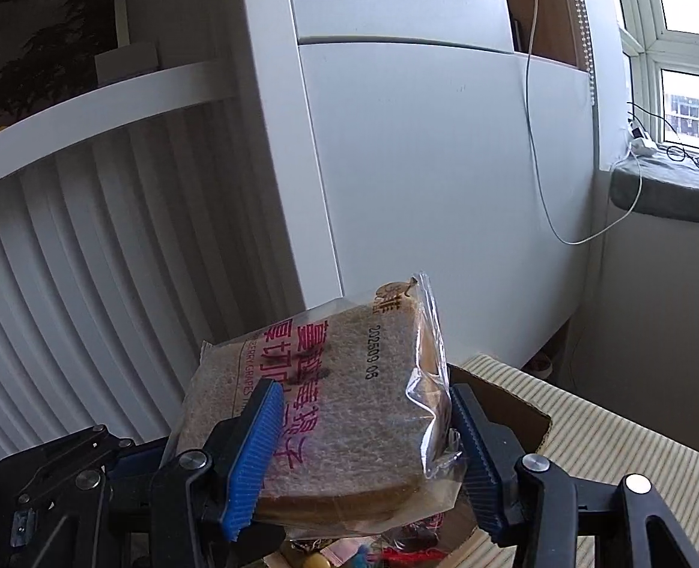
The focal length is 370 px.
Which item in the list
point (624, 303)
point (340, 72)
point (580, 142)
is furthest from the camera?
point (624, 303)

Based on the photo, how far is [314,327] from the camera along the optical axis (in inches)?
5.45

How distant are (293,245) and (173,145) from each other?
0.174 m

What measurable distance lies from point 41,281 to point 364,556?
383 millimetres

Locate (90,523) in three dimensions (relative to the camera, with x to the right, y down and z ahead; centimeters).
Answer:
(-5.3, 4.7, 4.9)

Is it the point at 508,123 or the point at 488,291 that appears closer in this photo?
the point at 508,123

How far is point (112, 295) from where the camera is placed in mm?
320

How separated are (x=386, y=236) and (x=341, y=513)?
0.265 metres

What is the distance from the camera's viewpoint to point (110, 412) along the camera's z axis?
34.1 cm

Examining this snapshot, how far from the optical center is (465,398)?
10.3cm

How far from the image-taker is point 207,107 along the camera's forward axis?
1.029 feet

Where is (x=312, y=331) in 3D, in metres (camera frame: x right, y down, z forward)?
(-0.014, 0.018, 0.137)

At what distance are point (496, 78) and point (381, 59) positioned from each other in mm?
179

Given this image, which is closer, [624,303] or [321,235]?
[321,235]

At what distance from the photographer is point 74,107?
17.5 centimetres

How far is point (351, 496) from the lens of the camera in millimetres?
88

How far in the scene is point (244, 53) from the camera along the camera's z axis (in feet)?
0.692

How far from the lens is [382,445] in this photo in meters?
0.094

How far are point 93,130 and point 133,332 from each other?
0.224 m

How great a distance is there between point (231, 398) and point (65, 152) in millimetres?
298

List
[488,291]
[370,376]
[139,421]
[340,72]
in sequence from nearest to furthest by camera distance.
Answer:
1. [370,376]
2. [340,72]
3. [139,421]
4. [488,291]

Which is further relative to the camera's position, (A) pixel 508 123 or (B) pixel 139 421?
(A) pixel 508 123

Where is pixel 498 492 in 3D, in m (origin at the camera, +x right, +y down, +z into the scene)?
(0.033, 0.046, 0.068)
